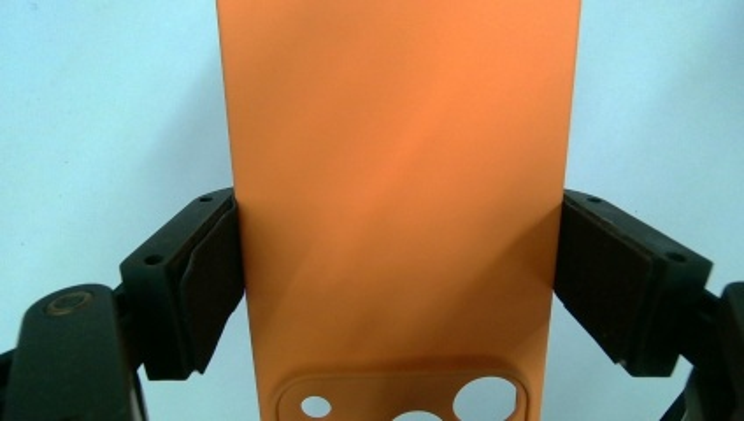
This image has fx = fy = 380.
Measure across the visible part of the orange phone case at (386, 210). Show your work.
True size: about 7.1 cm
Edges: (241, 210), (558, 210)
Size in pixels = 558 - 241 = 317 px
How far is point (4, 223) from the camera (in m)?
0.197
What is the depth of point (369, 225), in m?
0.084
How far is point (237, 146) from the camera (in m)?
0.080
